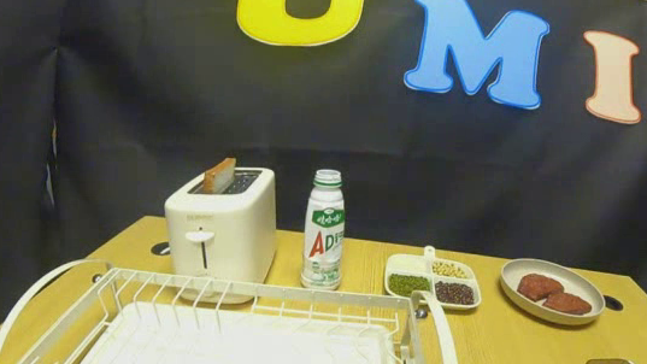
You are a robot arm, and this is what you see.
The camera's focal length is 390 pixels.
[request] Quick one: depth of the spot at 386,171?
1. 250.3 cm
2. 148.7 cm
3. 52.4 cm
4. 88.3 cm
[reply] 4
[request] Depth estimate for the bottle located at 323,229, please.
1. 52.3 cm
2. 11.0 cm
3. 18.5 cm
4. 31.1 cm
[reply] 1
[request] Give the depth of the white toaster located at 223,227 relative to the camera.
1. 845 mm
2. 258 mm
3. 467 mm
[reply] 3
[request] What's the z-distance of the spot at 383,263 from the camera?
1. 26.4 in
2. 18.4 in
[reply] 1
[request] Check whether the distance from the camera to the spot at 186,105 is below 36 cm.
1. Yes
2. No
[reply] 2
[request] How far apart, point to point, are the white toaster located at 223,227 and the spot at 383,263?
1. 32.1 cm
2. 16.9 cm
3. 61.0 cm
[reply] 1
